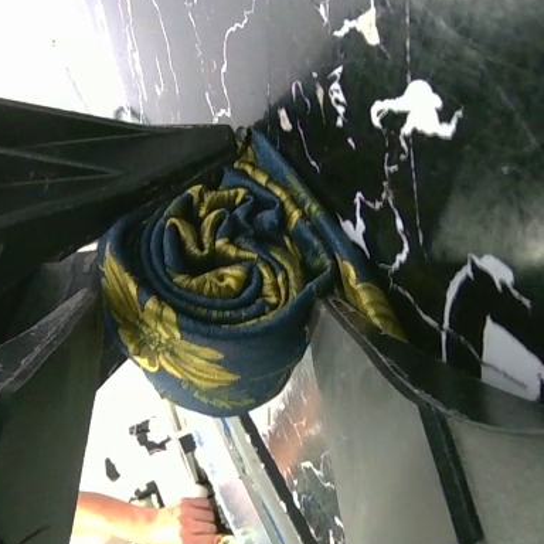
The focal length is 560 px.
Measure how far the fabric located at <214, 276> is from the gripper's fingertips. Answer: 10 millimetres
